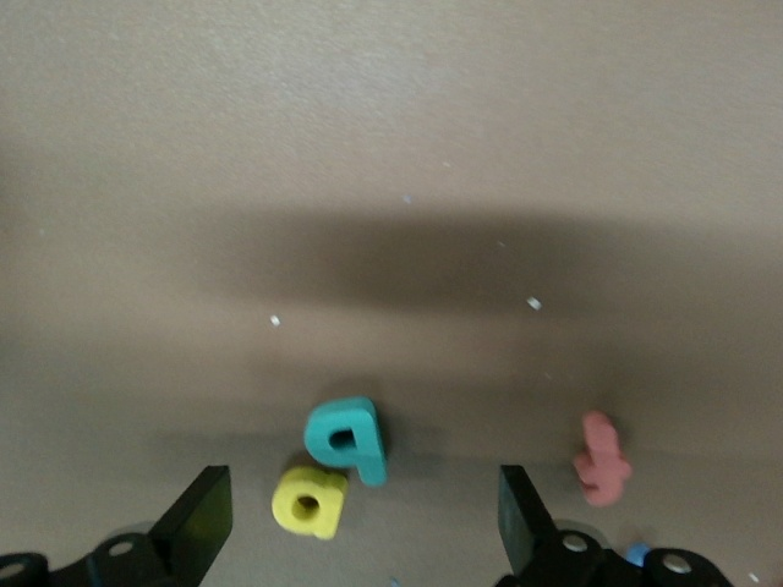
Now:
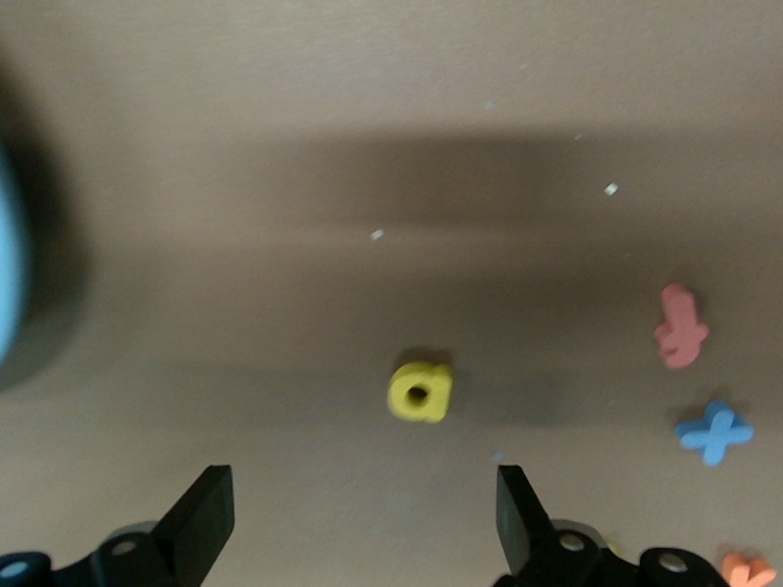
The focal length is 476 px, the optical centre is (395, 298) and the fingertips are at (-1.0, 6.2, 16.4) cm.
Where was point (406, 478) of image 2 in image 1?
out of view
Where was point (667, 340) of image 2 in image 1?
[588, 474]
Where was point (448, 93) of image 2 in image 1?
[363, 181]
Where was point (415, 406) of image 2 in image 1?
[303, 519]
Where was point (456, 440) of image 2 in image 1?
[349, 561]
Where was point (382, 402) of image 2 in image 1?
[266, 509]
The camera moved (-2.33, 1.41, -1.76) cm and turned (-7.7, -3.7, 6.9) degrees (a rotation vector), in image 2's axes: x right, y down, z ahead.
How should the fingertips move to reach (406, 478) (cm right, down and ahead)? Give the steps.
Same point in image 1: out of view, so can't triangulate
Estimated depth ≈ 22.8 cm
Right of the camera = (x − centre x) × depth / focal length = (406 − 395) × 22.8 / 476 = 0.5 cm
Down from the camera = (y − centre y) × depth / focal length = (478 − 298) × 22.8 / 476 = 8.6 cm
Offset = (right, down, depth) − fingertips = (0.5, 8.6, 22.8) − (-1.0, 6.2, 16.4) = (1.5, 2.4, 6.4) cm
Between the fingers? no
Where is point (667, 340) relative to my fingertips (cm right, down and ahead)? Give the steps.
Same point in image 1: (588, 474)
Lens distortion: small
Corrected for the turn = (588, 474) rotated by (7.7, 3.7, -6.9) degrees = (633, 383)
Shift in y = 383 − 340 = 43 px
Pixels from centre = 383 − 298 = 85 px
Depth = (focal length × move down − pixels from centre × move ahead) / shift = (476 × 1.41 − 85 × (-1.76)) / 43 = (671.16 − (-149.6)) / 43 = 820.76 / 43 = 19.1 cm
Right of the camera = (x − centre x) × depth / focal length = (667 − 395) × 19.1 / 476 = 10.9 cm
Down from the camera = (y − centre y) × depth / focal length = (340 − 298) × 19.1 / 476 = 1.7 cm
Offset = (right, down, depth) − fingertips = (10.9, 1.7, 19.1) − (-1.0, 6.2, 16.4) = (11.9, -4.5, 2.7) cm
Between the fingers? no
